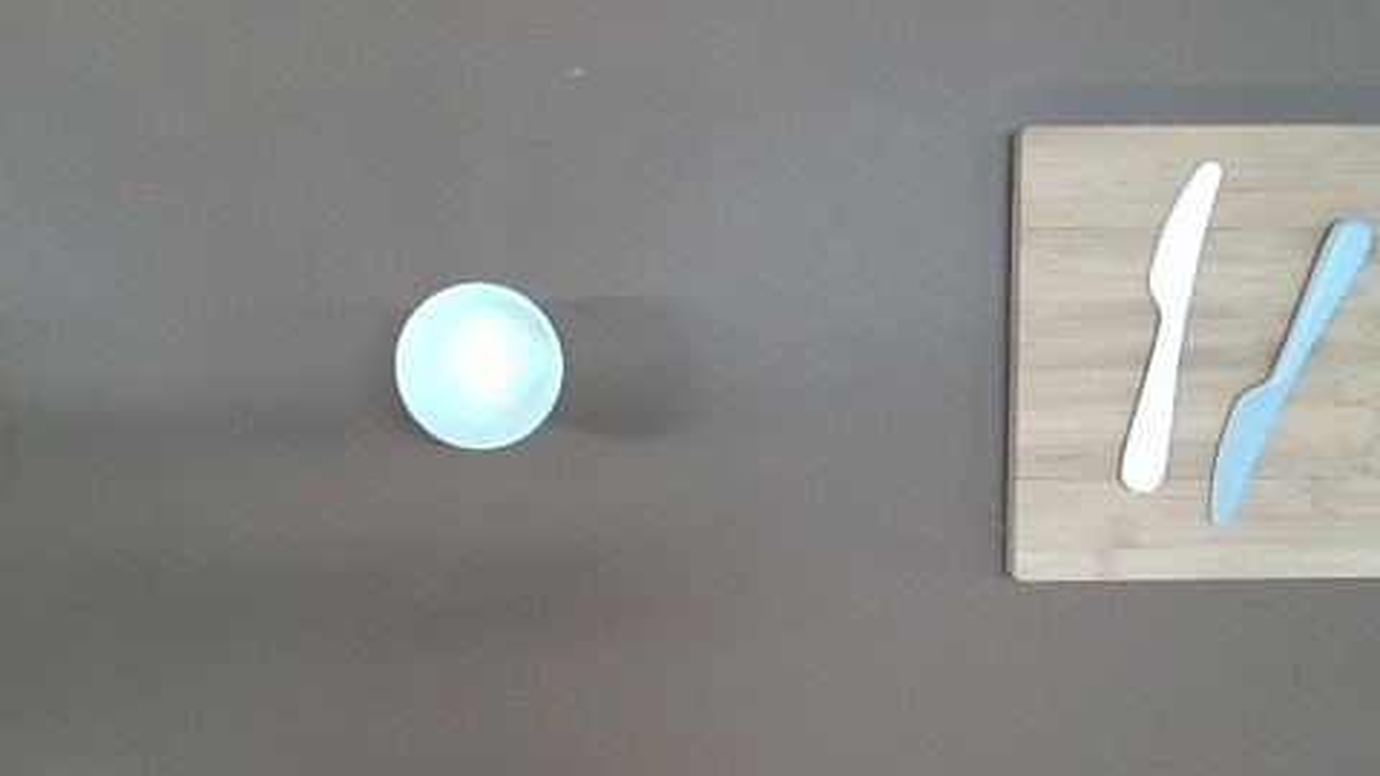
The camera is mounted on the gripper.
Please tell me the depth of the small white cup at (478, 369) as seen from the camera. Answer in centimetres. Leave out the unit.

50.9

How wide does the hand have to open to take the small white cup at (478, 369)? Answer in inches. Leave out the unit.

2.9

